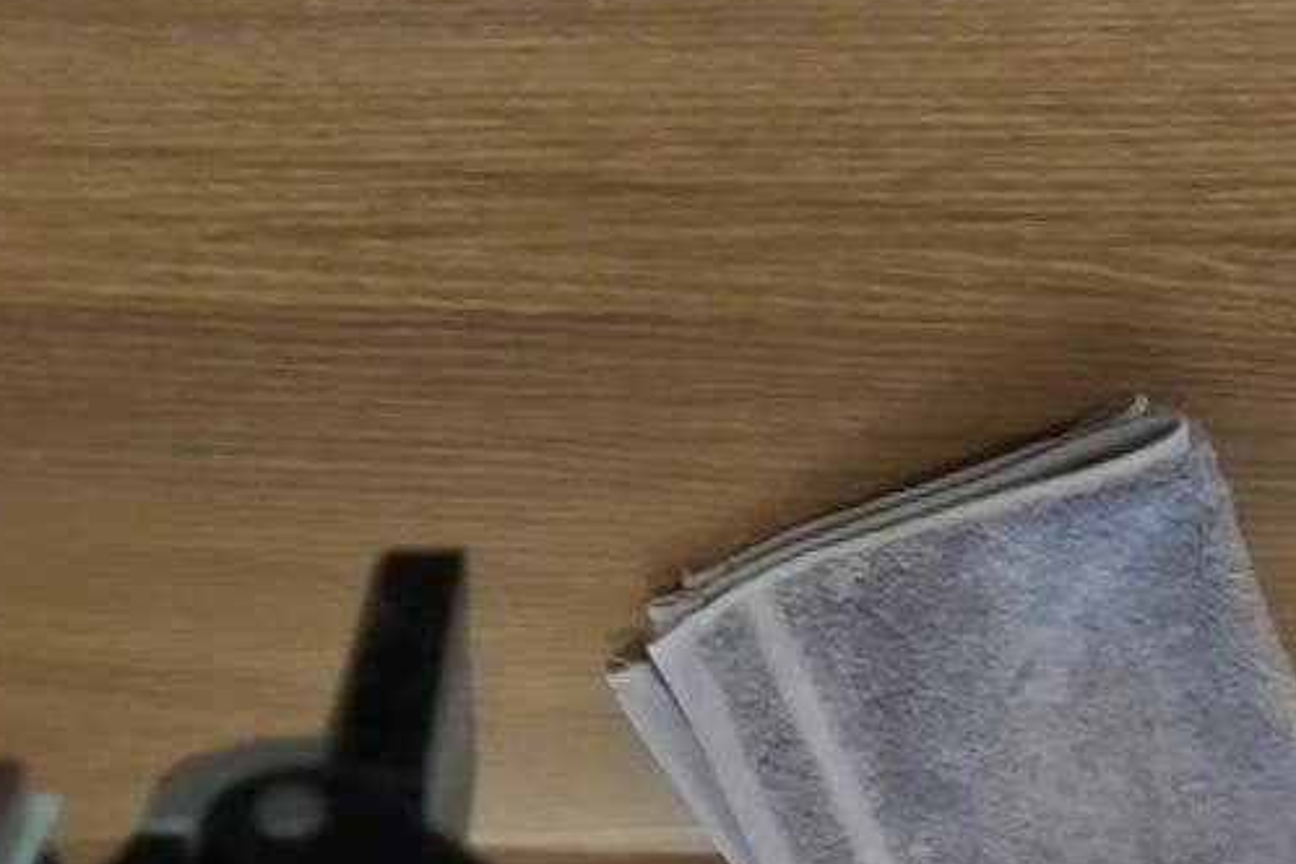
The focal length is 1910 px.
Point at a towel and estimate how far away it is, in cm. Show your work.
Position in the image: (966, 714)
Edges: (718, 850), (1274, 629)
Span in pixels = √((1274 - 718)² + (850 - 629)²) = 598 px
Actual span ≈ 18.0 cm
Distance = focal length · actual span / span in pixels = 1910 · 18.0 / 598 = 57.5 cm
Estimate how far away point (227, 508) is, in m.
0.566
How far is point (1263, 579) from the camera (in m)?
0.571
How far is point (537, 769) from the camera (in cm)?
59.9
